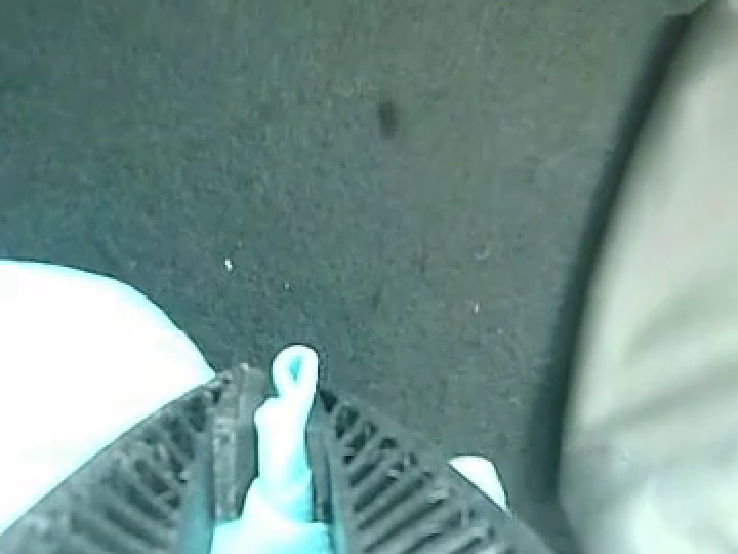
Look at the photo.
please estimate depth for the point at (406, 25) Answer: 264mm
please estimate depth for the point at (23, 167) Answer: 257mm
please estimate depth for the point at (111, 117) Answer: 259mm
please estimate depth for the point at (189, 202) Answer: 261mm
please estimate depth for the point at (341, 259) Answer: 265mm
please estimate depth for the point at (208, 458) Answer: 116mm
